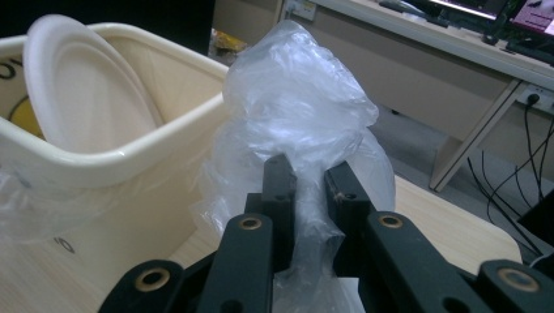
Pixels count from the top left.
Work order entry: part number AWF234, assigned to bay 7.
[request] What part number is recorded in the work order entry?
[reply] Part number AWF234.
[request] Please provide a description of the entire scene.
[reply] In the foreground, two black gripper jaws grasp a crumpled, clear plastic bag above a light wood-coloured surface. To the left stands a cream-coloured bin with a white plate resting inside it. In the background there are a pale desk and several dark cables hanging near a wall socket.
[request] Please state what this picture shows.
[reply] The picture shows a black gripper holding a crumpled, translucent plastic bag beside a cream-coloured bin that contains a white plate.
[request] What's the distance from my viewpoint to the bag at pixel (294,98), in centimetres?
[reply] About 12.3 centimeters from the camera.
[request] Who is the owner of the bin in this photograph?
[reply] The photograph does not indicate who owns the bin.
